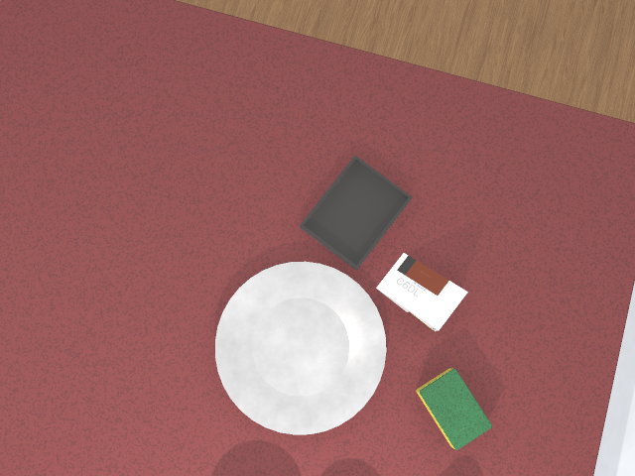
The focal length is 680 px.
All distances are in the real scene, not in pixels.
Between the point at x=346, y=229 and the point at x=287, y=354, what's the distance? 201 millimetres
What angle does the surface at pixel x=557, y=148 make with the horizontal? 0 degrees
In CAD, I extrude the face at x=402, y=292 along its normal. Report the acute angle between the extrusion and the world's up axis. 29 degrees
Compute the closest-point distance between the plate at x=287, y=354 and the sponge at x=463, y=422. 54 millimetres
